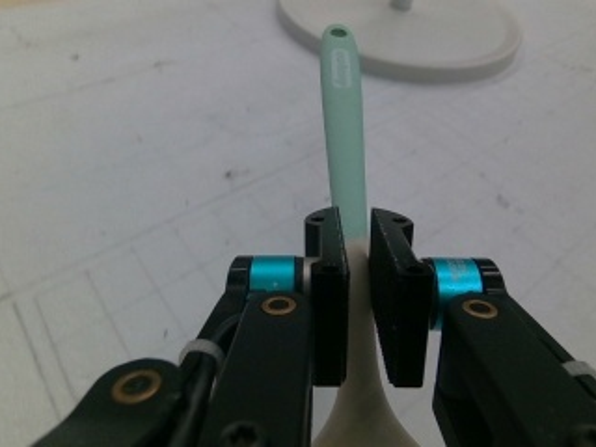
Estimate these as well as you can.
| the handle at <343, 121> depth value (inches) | 5.4 |
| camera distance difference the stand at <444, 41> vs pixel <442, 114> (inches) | 1.7 |
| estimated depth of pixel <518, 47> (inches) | 13.2 |
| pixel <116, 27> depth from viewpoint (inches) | 12.0 |
